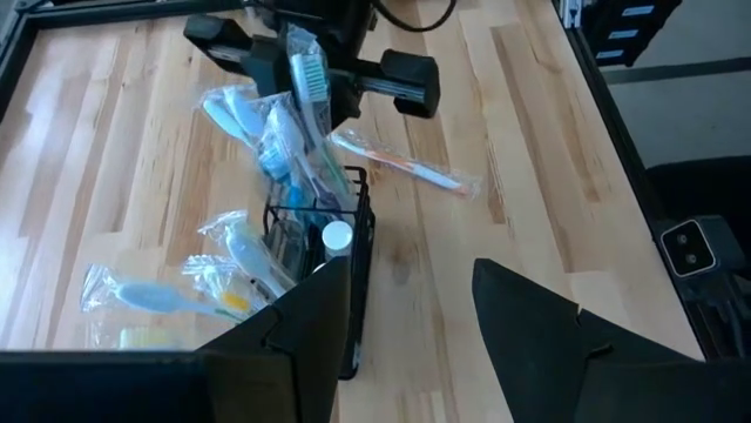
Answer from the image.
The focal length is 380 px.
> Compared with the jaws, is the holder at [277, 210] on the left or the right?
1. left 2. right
1.
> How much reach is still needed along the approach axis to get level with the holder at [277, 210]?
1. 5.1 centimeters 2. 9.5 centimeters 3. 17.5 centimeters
3.
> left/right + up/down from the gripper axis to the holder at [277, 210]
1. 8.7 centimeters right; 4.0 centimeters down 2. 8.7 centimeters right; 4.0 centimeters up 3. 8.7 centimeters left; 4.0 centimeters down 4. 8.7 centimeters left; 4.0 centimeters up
3.
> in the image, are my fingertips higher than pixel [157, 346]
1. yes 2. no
1.
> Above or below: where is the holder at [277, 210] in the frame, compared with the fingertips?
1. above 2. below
1.
